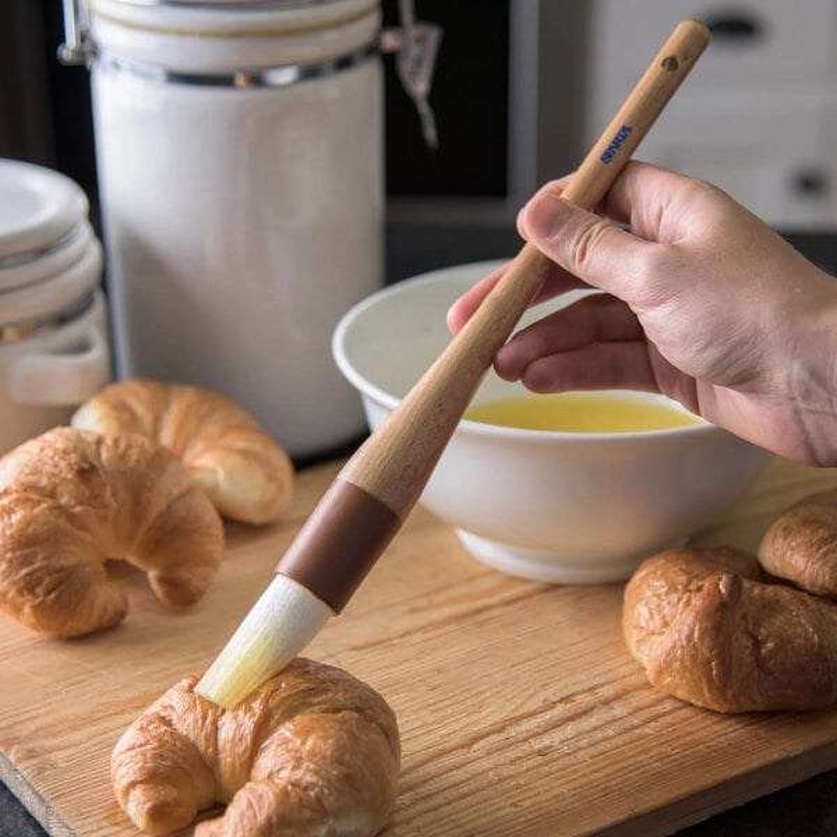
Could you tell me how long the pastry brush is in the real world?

0.29m.

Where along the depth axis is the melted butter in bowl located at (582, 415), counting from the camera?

1.01m.

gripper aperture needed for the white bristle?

0.02m.

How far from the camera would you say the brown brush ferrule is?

0.79m.

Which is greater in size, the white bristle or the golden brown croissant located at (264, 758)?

The golden brown croissant.

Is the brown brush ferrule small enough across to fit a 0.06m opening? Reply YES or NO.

YES.

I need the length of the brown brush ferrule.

0.04m.

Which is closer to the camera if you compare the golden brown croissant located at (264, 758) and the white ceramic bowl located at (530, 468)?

The golden brown croissant.

